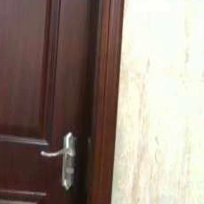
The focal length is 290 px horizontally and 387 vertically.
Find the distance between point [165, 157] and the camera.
980 mm
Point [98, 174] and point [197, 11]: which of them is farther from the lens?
point [197, 11]
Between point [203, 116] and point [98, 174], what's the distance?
394 mm
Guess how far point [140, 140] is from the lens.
956 mm
